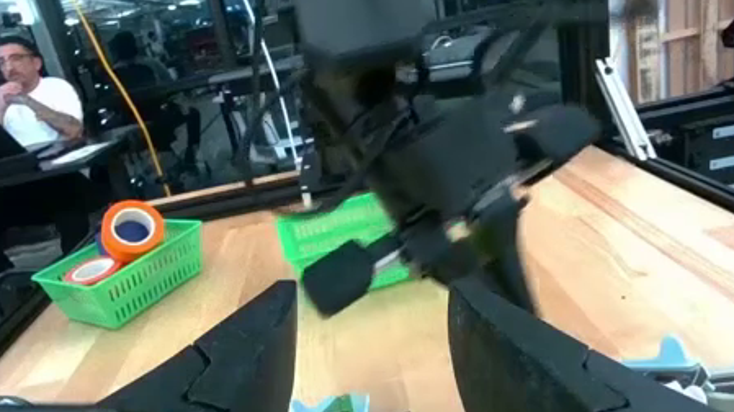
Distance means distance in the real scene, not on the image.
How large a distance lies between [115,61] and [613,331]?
313.6cm

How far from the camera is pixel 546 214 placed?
1.956 feet

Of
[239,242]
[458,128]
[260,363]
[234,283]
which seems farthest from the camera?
[239,242]

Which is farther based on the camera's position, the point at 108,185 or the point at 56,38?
the point at 56,38

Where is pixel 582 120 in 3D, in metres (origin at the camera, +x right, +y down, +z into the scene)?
(0.126, -0.051, 0.324)

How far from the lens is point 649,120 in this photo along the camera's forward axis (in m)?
0.757

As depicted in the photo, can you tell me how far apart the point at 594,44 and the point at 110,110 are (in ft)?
9.117

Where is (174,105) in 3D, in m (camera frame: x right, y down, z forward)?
(-1.113, -0.578, 2.961)

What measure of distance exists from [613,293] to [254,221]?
47.5 centimetres

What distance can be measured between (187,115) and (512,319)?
3.135 m

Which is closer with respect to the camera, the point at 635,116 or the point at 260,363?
the point at 260,363

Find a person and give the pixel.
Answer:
(23, 92)

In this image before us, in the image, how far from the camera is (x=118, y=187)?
225.3 centimetres

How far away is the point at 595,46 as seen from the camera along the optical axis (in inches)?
29.26

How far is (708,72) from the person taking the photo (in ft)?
10.693

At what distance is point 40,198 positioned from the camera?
2322 millimetres

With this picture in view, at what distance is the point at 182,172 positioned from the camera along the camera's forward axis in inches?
119.10

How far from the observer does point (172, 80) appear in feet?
9.745
